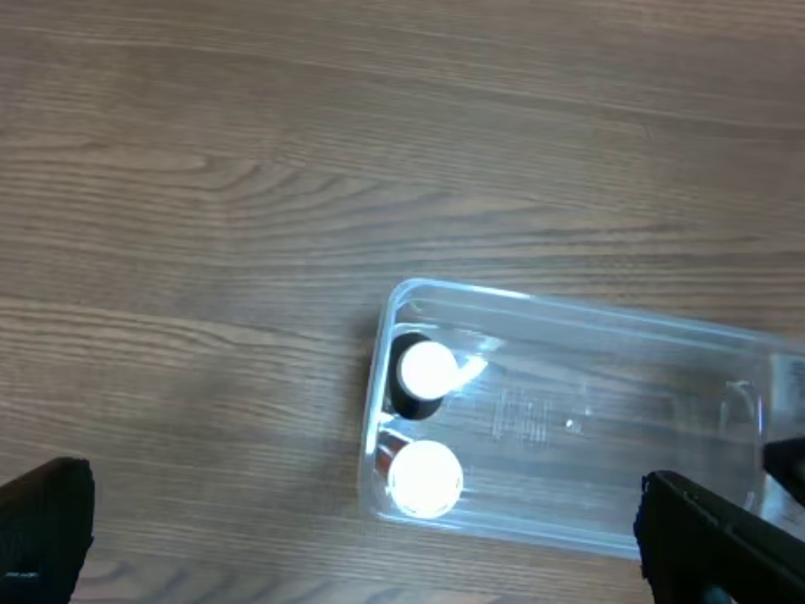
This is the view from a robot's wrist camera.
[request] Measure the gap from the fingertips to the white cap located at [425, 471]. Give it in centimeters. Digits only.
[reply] 17.1
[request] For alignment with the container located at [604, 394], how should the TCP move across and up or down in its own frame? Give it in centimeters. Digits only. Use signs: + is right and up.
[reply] 17.9, -18.2
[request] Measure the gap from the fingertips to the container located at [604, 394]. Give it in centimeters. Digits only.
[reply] 37.3
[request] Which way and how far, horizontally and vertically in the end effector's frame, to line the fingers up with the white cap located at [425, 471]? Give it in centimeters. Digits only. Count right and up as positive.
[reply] 2.9, -11.5
